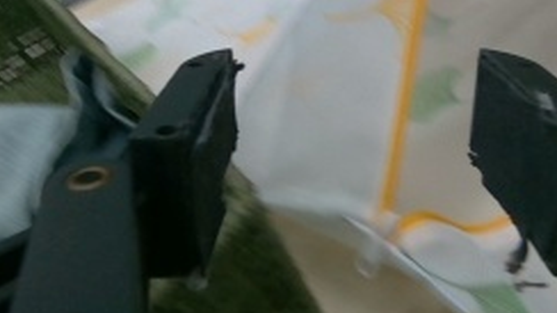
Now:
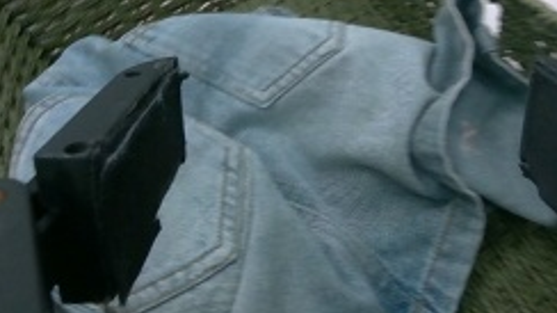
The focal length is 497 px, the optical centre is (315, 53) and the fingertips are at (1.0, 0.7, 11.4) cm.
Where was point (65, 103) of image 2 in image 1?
out of view
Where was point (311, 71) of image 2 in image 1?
out of view
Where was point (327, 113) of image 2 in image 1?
out of view
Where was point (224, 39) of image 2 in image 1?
out of view
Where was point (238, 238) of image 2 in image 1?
out of view
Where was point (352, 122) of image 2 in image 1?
out of view
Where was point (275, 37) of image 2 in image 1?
out of view
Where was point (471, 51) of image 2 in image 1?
[80, 110]
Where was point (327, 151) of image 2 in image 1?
out of view
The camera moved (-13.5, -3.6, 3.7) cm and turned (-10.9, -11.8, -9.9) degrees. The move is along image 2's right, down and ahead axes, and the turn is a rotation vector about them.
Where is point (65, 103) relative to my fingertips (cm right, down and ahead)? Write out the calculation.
In image 1: out of view, so can't triangulate
Estimated depth ≈ 24.6 cm
Right of the camera = (x - centre x) * depth / focal length = (65 - 315) * 24.6 / 497 = -12.4 cm
Down from the camera = (y - centre y) * depth / focal length = (103 - 53) * 24.6 / 497 = 2.5 cm
Offset = (right, down, depth) - fingertips = (-12.4, 2.5, 24.6) - (1.0, 0.7, 11.4) = (-13.4, 1.8, 13.2) cm
Between the fingers? no
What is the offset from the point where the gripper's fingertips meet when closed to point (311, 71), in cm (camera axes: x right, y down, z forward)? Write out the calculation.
In image 1: out of view, so can't triangulate
Estimated depth ≈ 26.4 cm
Right of the camera = (x - centre x) * depth / focal length = (311 - 315) * 26.4 / 497 = -0.2 cm
Down from the camera = (y - centre y) * depth / focal length = (71 - 53) * 26.4 / 497 = 1.0 cm
Offset = (right, down, depth) - fingertips = (-0.2, 1.0, 26.4) - (1.0, 0.7, 11.4) = (-1.2, 0.3, 15.0) cm
Between the fingers? no
